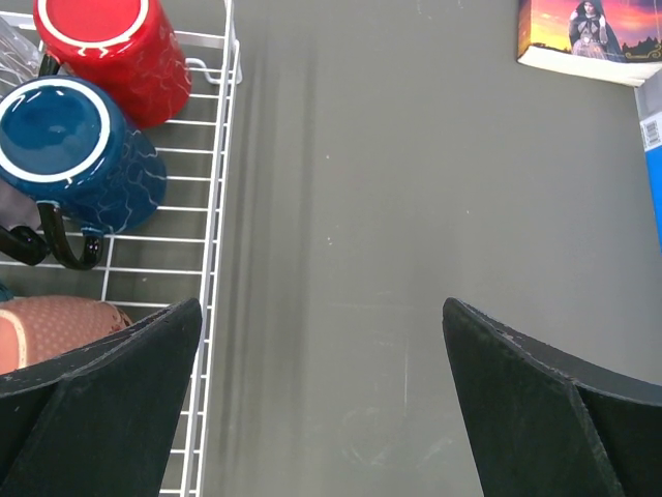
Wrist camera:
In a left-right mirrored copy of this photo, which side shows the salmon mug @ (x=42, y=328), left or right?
right
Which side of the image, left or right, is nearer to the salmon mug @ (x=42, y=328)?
left
